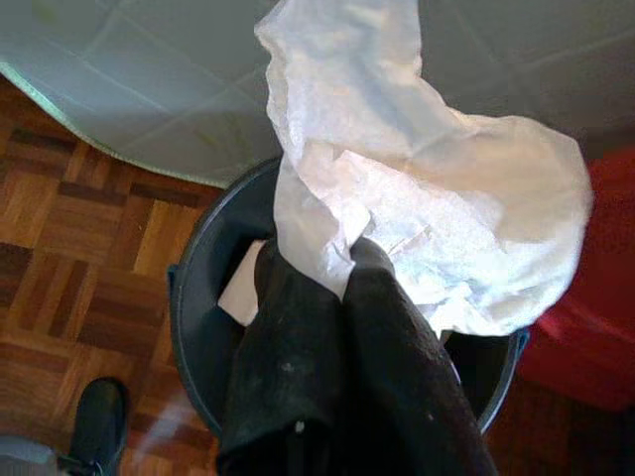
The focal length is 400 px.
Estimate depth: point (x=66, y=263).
0.627 meters
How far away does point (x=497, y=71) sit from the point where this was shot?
0.269 meters
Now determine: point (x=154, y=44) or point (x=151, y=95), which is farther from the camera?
point (x=151, y=95)
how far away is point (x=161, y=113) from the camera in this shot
0.433 meters
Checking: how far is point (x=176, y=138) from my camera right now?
0.490 meters
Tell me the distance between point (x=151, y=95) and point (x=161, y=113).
0.034 meters
